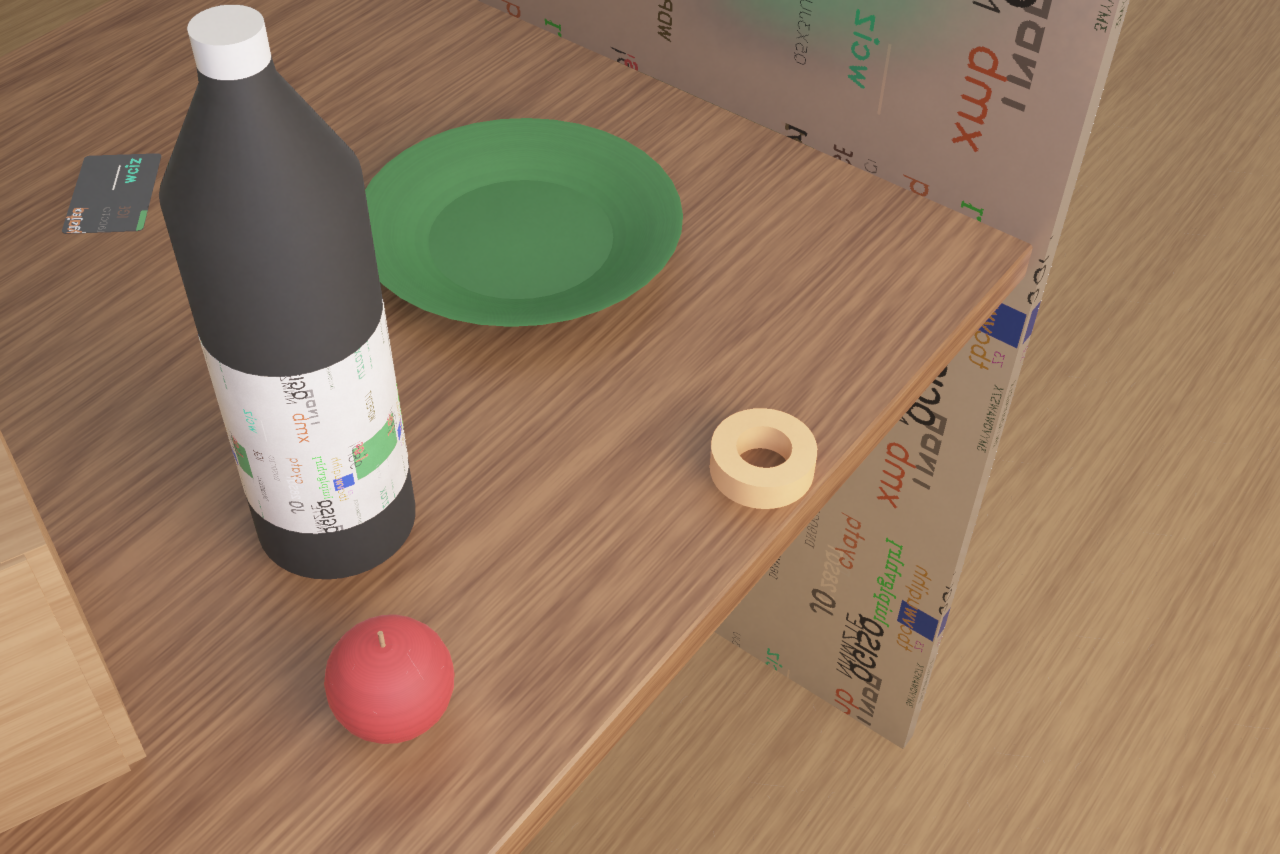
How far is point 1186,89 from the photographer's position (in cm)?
224.7

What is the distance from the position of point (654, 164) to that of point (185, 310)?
327 mm

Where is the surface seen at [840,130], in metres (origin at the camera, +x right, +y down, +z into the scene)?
(0.142, -0.210, 1.014)

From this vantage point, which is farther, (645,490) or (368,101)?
(368,101)

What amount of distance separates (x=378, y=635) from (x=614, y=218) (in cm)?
40.3

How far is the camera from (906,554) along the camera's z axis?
1.25 meters

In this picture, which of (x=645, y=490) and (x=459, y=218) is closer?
(x=645, y=490)

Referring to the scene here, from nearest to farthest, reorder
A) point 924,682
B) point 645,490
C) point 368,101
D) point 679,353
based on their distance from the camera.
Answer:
point 645,490, point 679,353, point 368,101, point 924,682

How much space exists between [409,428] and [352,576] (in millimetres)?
111

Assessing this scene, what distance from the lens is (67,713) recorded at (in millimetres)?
641

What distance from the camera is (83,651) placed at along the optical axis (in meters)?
0.63

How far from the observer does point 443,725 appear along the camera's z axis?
0.71m

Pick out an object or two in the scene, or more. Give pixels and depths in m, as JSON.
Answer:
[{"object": "plate", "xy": [521, 221], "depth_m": 0.972}, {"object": "bottle", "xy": [288, 307], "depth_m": 0.628}]

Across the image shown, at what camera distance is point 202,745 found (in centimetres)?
70.2

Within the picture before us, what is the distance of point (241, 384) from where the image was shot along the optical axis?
66.6 cm

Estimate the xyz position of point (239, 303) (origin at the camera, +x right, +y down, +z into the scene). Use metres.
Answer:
(-0.175, -0.054, 0.625)

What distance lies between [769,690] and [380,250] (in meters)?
0.75

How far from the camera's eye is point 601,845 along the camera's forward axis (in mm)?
1371
